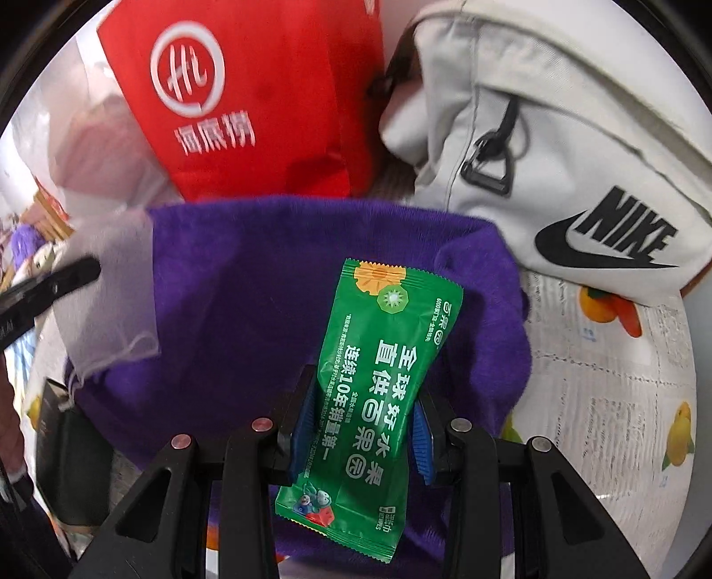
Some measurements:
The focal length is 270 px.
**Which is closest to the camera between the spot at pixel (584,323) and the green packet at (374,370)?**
The green packet at (374,370).

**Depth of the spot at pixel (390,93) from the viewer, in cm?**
17.8cm.

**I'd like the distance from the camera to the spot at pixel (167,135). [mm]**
172mm.

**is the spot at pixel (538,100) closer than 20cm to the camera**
Yes.

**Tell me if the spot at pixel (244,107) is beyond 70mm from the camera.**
Yes.

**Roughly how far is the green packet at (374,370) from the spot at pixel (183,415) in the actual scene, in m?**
0.146m.

